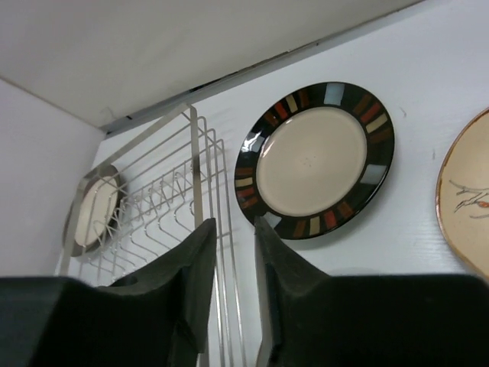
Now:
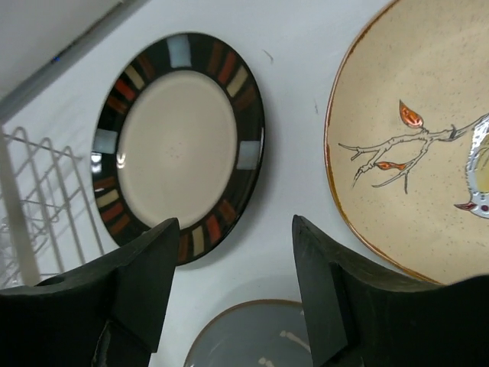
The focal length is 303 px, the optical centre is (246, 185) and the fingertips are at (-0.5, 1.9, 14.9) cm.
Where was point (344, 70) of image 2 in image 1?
[467, 132]
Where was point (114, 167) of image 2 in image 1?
[255, 162]
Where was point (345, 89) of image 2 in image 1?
[464, 144]
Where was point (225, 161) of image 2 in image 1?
[351, 175]
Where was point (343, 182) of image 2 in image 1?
[447, 207]
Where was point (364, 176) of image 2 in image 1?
[464, 207]
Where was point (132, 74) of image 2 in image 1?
[290, 101]
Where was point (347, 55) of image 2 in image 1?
[471, 122]
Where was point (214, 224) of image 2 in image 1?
[331, 216]
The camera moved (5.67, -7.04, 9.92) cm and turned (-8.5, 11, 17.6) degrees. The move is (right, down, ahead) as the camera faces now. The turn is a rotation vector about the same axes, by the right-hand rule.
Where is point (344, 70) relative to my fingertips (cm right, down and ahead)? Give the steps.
In image 1: (467, 132)
Lens distortion: small, but the point shifts too little to triangulate reliably
Depth by eye: about 21.0 cm
Right of the camera = (x - centre x) * depth / focal length = (344 - 246) * 21.0 / 303 = 6.8 cm
Down from the camera = (y - centre y) * depth / focal length = (70 - 185) * 21.0 / 303 = -8.0 cm
From the fingertips = (right, down, depth) - fingertips = (6.8, -8.0, 21.0) - (-0.5, 1.9, 14.9) = (7.3, -9.9, 6.1) cm
If I closed now, would that point be between the fingertips? no
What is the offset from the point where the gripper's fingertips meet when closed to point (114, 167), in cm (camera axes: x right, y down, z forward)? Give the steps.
In image 1: (255, 162)
Lens distortion: small
Corrected for the turn = (255, 162) rotated by (8.5, -11, -17.6) degrees = (182, 123)
Parallax in x = 182 - 114 = 68 px
Pixels from centre = 182 - 246 = -64 px
Depth = (focal length * move right - pixels from centre * move ahead) / parallax = (303 * 5.67 - (-64) * 9.92) / 68 = (1718.01 - (-634.88)) / 68 = 2352.89 / 68 = 34.6 cm
Right of the camera = (x - centre x) * depth / focal length = (114 - 246) * 34.6 / 303 = -15.1 cm
Down from the camera = (y - centre y) * depth / focal length = (167 - 185) * 34.6 / 303 = -2.1 cm
From the fingertips = (right, down, depth) - fingertips = (-15.1, -2.1, 34.6) - (-0.5, 1.9, 14.9) = (-14.6, -4.0, 19.7) cm
If I closed now, would that point be between the fingertips? no
